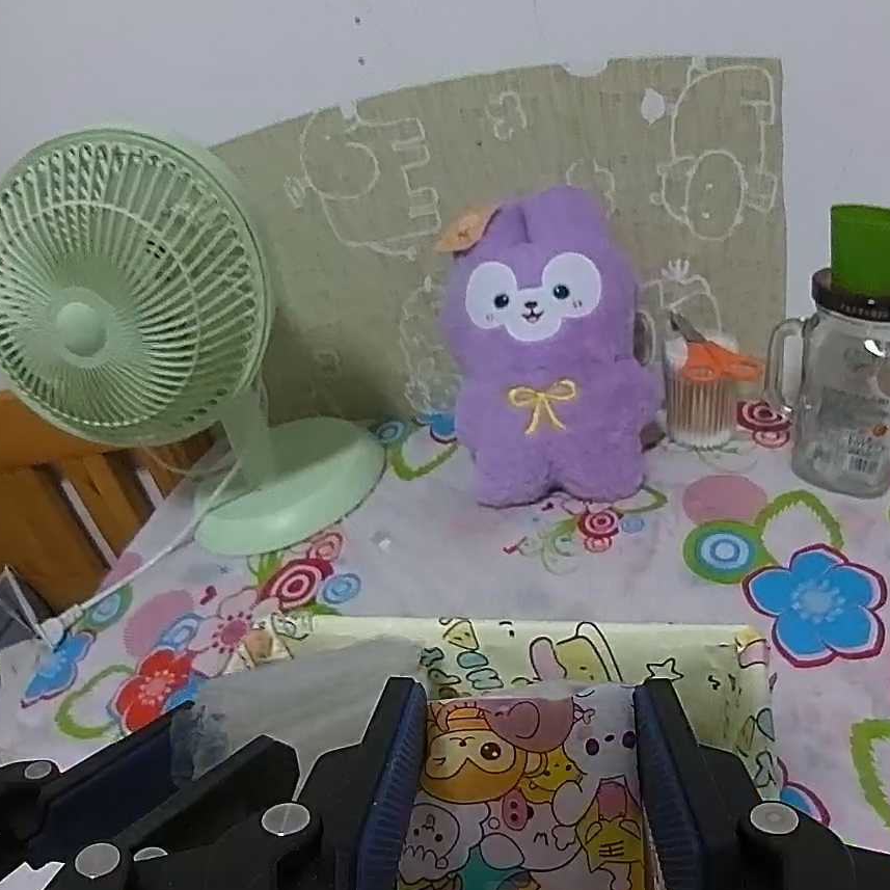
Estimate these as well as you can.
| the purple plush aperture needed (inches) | 4.6 |
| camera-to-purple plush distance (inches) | 15.7 |
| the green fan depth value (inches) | 10.8 |
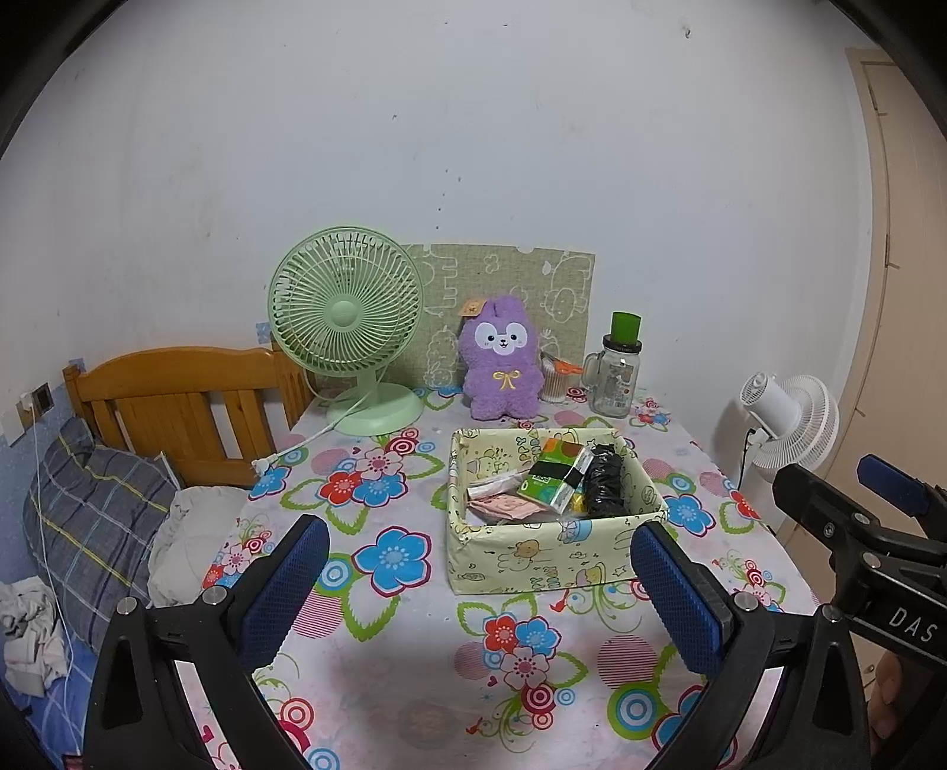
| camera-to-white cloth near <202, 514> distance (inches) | 18.8 |
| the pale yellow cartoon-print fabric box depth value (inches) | 11.4 |
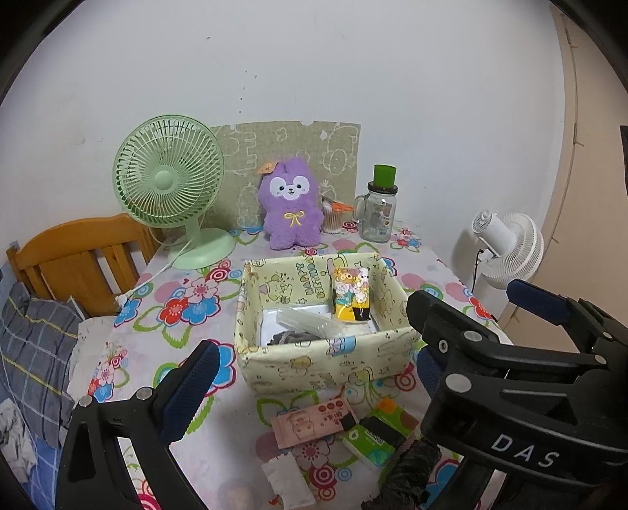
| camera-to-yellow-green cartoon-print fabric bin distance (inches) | 13.7 |
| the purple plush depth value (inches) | 20.4 |
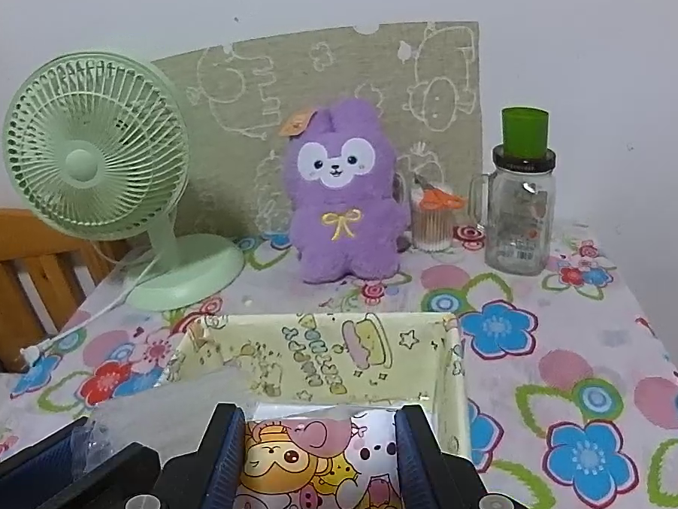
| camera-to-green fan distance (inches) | 15.2 |
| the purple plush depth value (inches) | 20.3 |
